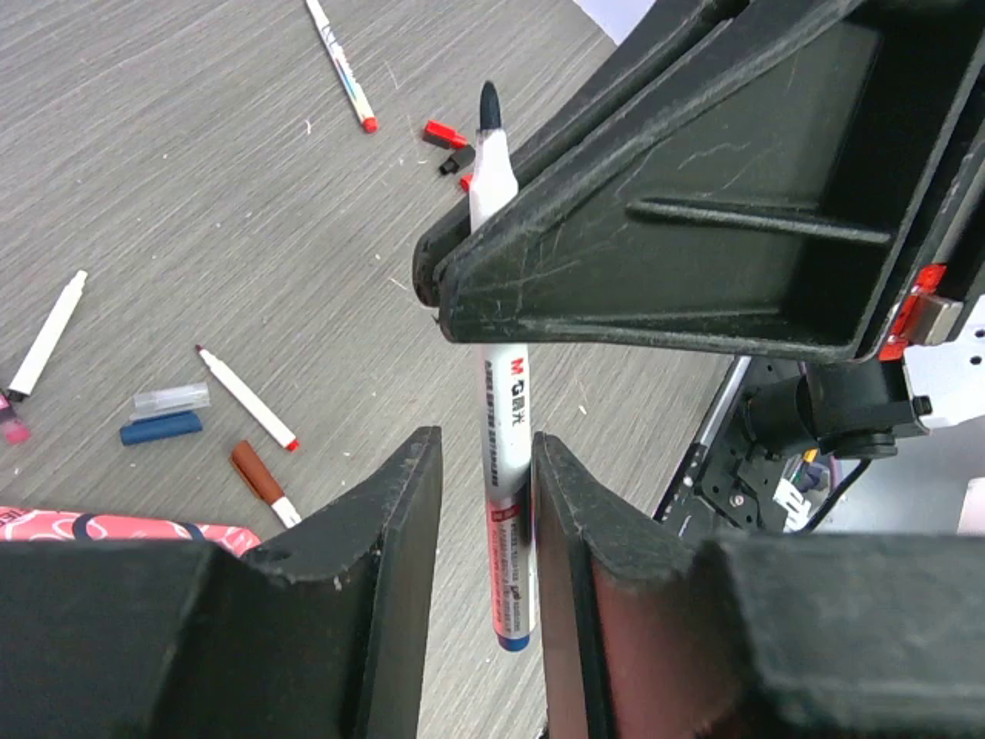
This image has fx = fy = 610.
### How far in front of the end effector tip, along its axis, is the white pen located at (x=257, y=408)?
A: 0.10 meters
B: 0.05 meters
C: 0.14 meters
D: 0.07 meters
C

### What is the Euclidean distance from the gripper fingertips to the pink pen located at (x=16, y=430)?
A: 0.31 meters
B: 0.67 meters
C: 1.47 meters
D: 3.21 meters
A

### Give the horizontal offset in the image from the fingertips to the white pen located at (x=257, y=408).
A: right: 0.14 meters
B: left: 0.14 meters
B

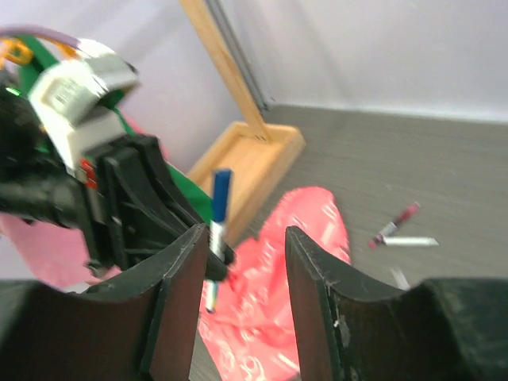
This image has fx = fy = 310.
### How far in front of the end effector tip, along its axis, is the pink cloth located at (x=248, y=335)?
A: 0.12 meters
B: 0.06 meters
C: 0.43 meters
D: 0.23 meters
B

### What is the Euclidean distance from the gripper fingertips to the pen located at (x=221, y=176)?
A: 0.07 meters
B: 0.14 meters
A

